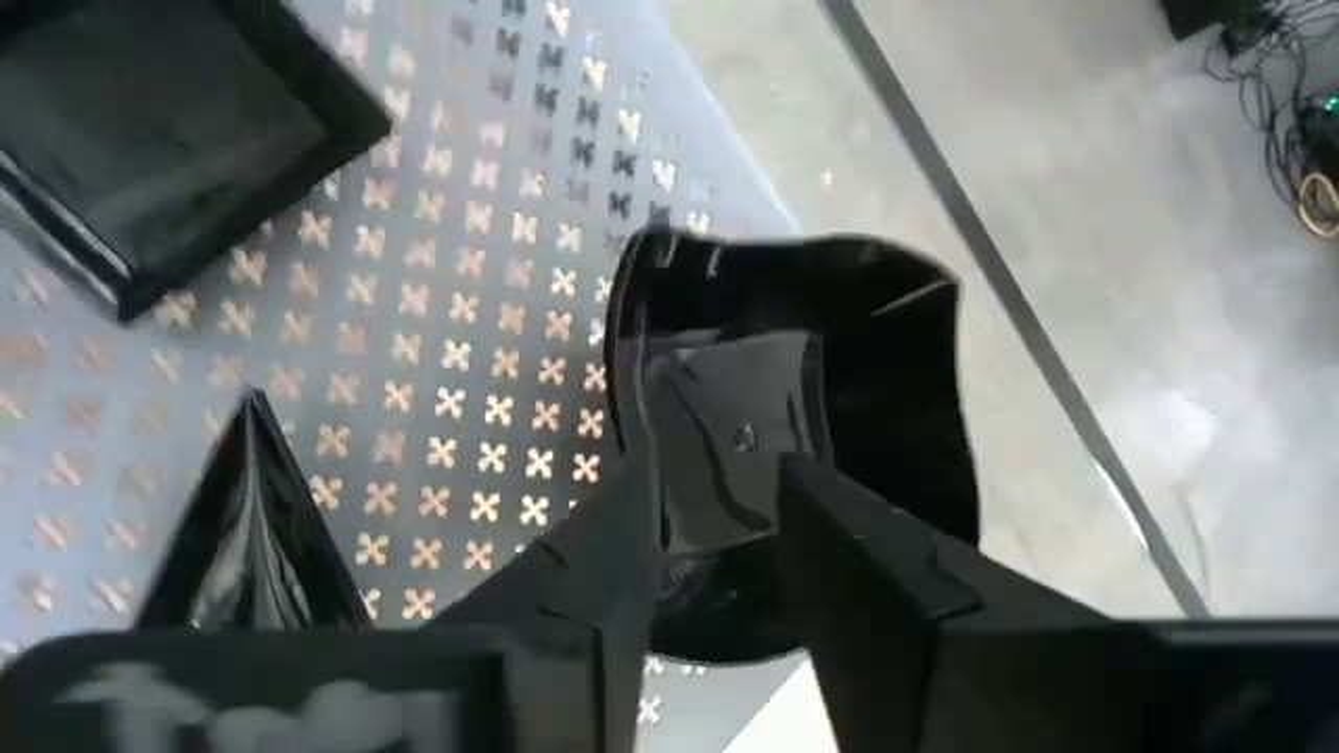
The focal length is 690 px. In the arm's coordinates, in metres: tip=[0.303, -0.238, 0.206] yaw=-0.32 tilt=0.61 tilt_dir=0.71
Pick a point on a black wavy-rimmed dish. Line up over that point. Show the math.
Black wavy-rimmed dish: at (837, 337)
Going straight down, the gripper lands at: (618, 487)
Error right in the picture ≈ 0.053 m
Error up in the picture ≈ 0.038 m
Picture right, in the arm's axes = (cos(yaw), sin(yaw)) = (cos(-0.32), sin(-0.32)) = (0.949, -0.315)
Picture up, in the arm's axes = (-sin(yaw), cos(yaw)) = (0.315, 0.949)
Move = error right × picture right + error up × picture up = 0.053 × (0.949, -0.315) + 0.038 × (0.315, 0.949) = (0.062, 0.019) m
New position = tip + move = (0.303, -0.238) + (0.062, 0.019) = (0.365, -0.219) m
Length of the move = √(0.062² + 0.019²) = 0.065 m
Lined up already (within 0.02 m)? 0.065 ≥ 0.02, so no
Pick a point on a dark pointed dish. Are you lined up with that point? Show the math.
Dark pointed dish: at (254, 526)
Going straight down, the gripper lands at: (618, 487)
Error right in the picture ≈ -0.073 m
Error up in the picture ≈ -0.006 m
Picture right, in the arm's axes = (cos(yaw), sin(yaw)) = (cos(-0.32), sin(-0.32)) = (0.949, -0.315)
Picture up, in the arm's axes = (-sin(yaw), cos(yaw)) = (0.315, 0.949)
Move = error right × picture right + error up × picture up = -0.073 × (0.949, -0.315) + (-0.006) × (0.315, 0.949) = (-0.071, 0.017) m
New position = tip + move = (0.303, -0.238) + (-0.071, 0.017) = (0.232, -0.221) m
Length of the move = √((-0.071)² + 0.017²) = 0.073 m
Lined up (within 0.02 m)? 0.073 ≥ 0.02, so no
